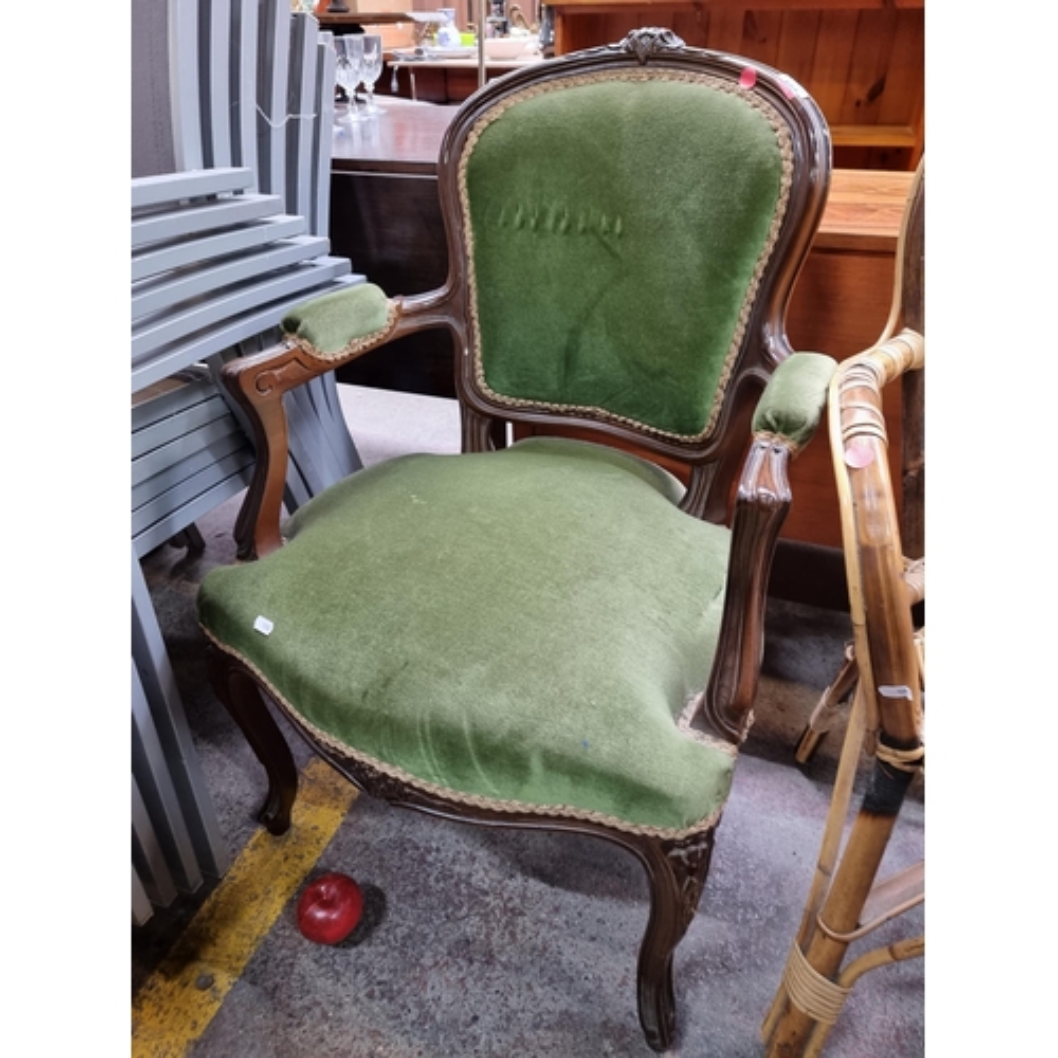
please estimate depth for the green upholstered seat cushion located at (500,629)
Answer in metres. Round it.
Approx. 1.11 metres.
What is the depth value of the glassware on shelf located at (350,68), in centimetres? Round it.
Approx. 213 centimetres.
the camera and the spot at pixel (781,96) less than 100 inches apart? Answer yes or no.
Yes.
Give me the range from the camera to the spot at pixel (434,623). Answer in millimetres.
Approx. 1116 millimetres.
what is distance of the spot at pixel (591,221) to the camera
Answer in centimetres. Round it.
Approx. 136 centimetres.
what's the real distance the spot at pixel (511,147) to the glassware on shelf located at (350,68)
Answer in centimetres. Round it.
Approx. 91 centimetres.
